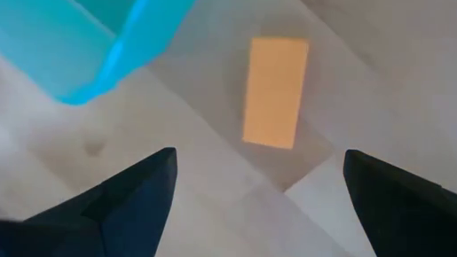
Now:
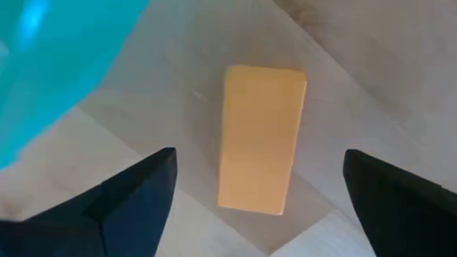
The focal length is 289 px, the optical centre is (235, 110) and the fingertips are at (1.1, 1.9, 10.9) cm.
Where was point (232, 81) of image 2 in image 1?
[255, 49]
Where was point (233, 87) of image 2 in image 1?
[256, 54]
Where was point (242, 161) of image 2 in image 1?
[261, 104]
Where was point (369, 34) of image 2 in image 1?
[358, 10]
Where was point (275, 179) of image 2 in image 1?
[286, 119]
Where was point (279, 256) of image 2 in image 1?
[292, 193]
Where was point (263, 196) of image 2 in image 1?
[277, 132]
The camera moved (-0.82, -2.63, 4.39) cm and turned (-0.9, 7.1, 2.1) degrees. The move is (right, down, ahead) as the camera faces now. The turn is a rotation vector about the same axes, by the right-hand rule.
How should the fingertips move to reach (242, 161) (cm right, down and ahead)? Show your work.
Match in image 1: (261, 104)
Lens distortion: small
Corrected for the turn = (261, 104) rotated by (0.9, -7.1, -2.1) degrees = (225, 99)
Disparity in y = 99 - 161 = -62 px
Pixels from centre = 99 - 110 = -11 px
Depth = (focal length * move down - pixels from centre * move ahead) / disparity = (289 * (-2.63) - (-11) * 4.39) / (-62) = (-760.07 - (-48.29)) / (-62) = -711.78 / (-62) = 11.5 cm
Right of the camera = (x - centre x) * depth / focal length = (242 - 235) * 11.5 / 289 = 0.3 cm
Down from the camera = (y - centre y) * depth / focal length = (161 - 110) * 11.5 / 289 = 2.0 cm
Offset = (right, down, depth) - fingertips = (0.3, 2.0, 11.5) - (1.1, 1.9, 10.9) = (-0.8, 0.1, 0.6) cm
Between the fingers? yes
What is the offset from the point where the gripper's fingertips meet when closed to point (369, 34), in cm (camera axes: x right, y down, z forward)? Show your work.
Match in image 1: (358, 10)
Lens distortion: small
Corrected for the turn = (358, 10) rotated by (0.9, -7.1, -2.1) degrees = (315, 6)
Disparity in x = 315 - 369 = -54 px
Pixels from centre = 315 - 235 = 80 px
Depth = (focal length * move right - pixels from centre * move ahead) / disparity = (289 * (-0.82) - 80 * 4.39) / (-54) = (-236.98 - 351.2) / (-54) = -588.18 / (-54) = 10.9 cm
Right of the camera = (x - centre x) * depth / focal length = (369 - 235) * 10.9 / 289 = 5.1 cm
Down from the camera = (y - centre y) * depth / focal length = (34 - 110) * 10.9 / 289 = -2.9 cm
Offset = (right, down, depth) - fingertips = (5.1, -2.9, 10.9) - (1.1, 1.9, 10.9) = (4.0, -4.8, 0.0) cm
Between the fingers? no
